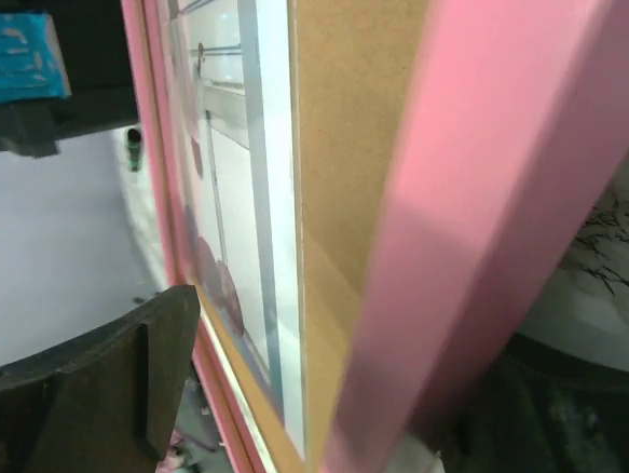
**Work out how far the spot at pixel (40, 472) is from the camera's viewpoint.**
~0.068 metres

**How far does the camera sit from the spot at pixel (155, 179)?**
~0.402 metres

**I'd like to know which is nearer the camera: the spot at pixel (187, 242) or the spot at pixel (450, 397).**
The spot at pixel (450, 397)

